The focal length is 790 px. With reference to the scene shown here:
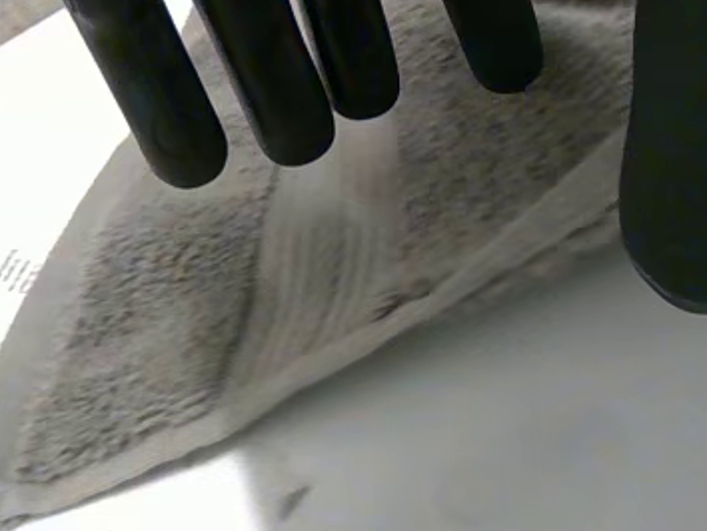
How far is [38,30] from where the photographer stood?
60.8 centimetres

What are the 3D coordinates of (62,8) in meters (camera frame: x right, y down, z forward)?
(-0.229, -0.204, 0.628)

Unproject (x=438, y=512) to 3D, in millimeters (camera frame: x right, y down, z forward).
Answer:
(24, 68, 222)

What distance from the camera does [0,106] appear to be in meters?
0.522

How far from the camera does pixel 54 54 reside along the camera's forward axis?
55.0 cm

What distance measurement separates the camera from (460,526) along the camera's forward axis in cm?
21.7

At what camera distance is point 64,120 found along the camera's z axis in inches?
18.33

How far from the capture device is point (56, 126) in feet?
1.517

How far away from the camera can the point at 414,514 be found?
0.224 meters

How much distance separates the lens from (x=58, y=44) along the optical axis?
22.11 inches

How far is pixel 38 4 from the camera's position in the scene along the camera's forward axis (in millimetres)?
626
